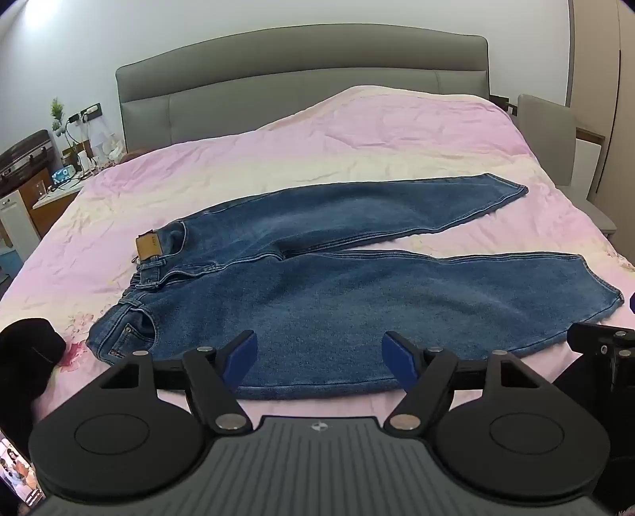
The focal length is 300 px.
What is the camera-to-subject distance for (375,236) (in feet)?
1.758

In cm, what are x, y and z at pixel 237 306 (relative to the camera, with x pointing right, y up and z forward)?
(-11.7, -6.4, 42.8)

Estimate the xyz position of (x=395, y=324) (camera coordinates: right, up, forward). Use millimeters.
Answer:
(108, -83, 394)

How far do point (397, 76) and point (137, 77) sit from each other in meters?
1.284

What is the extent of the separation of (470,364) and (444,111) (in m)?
1.186

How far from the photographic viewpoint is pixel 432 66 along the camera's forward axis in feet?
3.690

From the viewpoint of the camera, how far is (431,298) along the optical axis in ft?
1.365

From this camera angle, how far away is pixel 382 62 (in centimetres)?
113.2

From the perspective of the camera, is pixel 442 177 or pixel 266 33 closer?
pixel 442 177

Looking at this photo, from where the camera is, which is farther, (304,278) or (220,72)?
(220,72)

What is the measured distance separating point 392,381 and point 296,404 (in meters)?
0.114

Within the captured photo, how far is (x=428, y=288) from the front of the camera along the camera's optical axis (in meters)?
0.431

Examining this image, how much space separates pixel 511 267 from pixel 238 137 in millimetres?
969

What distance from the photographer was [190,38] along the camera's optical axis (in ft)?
3.554

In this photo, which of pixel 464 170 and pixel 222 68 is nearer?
pixel 464 170

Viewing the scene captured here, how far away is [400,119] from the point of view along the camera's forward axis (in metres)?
0.962

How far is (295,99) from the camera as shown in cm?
116.7

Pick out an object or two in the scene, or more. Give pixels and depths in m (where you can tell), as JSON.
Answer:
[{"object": "cluttered nightstand", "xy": [60, 175]}, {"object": "pink bedspread", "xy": [357, 131], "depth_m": 0.956}, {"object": "grey headboard", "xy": [302, 76], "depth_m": 1.149}]
